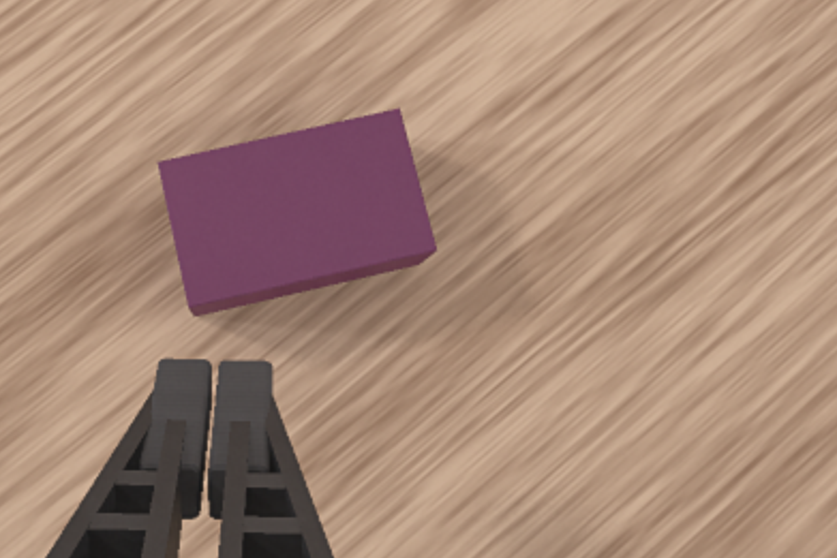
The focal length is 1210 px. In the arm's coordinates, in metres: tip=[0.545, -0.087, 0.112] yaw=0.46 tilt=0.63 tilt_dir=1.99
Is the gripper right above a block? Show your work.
Block: pixel (296, 212)
Spot straight below the gripper: (224, 387)
Gap right in the image: about 0.012 m
Gap up in the image: about 0.032 m
Image right, in the arm's axes = (cos(yaw), sin(yaw)) = (cos(0.46), sin(0.46)) = (0.896, 0.444)
Image up, in the arm's axes = (-sin(yaw), cos(yaw)) = (-0.444, 0.896)
Move = gap right * image right + gap up * image up = 0.012 * (0.896, 0.444) + 0.032 * (-0.444, 0.896) = (-0.003, 0.034) m
Target = tip + move = (0.545, -0.087) + (-0.003, 0.034) = (0.542, -0.053) m
Distance to move = sqrt((-0.003)^2 + 0.034^2) = 0.034 m
Lined up (within 0.02 m)? 0.034 >= 0.02, so no
